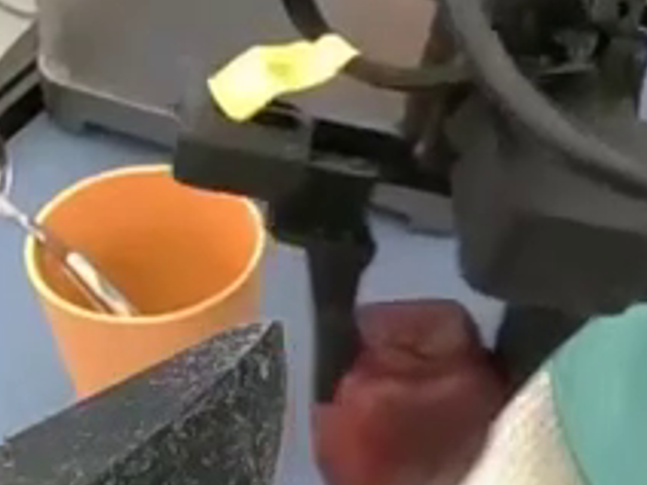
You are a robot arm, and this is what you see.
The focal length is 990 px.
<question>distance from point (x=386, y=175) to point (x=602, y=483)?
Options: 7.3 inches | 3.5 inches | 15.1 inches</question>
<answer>7.3 inches</answer>
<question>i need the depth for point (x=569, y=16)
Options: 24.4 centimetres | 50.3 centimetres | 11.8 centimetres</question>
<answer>24.4 centimetres</answer>
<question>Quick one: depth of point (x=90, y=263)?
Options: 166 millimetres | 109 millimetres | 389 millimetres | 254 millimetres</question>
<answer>389 millimetres</answer>
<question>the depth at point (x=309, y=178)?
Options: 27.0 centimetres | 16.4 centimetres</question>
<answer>27.0 centimetres</answer>
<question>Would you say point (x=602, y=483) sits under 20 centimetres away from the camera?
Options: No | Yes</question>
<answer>No</answer>
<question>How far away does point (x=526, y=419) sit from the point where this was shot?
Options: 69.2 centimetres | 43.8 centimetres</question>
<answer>43.8 centimetres</answer>
